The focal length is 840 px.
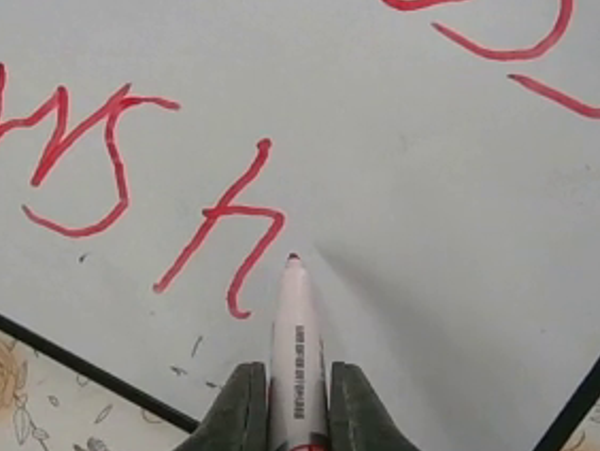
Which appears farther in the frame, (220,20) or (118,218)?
(118,218)

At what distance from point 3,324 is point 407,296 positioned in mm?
129

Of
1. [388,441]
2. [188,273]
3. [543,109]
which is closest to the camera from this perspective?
[388,441]

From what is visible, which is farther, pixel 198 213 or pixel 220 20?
pixel 198 213

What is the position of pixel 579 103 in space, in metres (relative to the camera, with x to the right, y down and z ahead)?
(0.061, -0.027, 0.183)

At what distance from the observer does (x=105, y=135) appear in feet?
0.73

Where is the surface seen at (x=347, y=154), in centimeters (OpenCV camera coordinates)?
(1.2, -1.7, 20.4)

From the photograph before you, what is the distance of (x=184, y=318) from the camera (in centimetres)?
23.7

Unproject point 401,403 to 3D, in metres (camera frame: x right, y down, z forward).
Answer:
(0.027, 0.048, 0.225)

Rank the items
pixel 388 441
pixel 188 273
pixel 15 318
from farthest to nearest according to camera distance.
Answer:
1. pixel 15 318
2. pixel 188 273
3. pixel 388 441

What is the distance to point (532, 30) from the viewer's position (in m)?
0.18

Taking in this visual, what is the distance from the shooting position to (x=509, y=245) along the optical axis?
0.656ft

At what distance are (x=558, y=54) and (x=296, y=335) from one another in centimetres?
8.5

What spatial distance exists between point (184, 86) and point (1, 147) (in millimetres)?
61

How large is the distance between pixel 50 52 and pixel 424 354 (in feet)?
0.41

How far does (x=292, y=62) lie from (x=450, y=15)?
3.8 centimetres

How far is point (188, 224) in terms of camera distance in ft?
0.74

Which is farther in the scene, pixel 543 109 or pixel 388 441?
pixel 543 109

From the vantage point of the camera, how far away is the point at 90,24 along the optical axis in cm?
21.2

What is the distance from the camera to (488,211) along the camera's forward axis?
19.9 centimetres

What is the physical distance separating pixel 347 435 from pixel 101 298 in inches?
6.04

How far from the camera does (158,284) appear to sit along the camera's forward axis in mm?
235

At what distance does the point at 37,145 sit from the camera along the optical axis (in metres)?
0.23
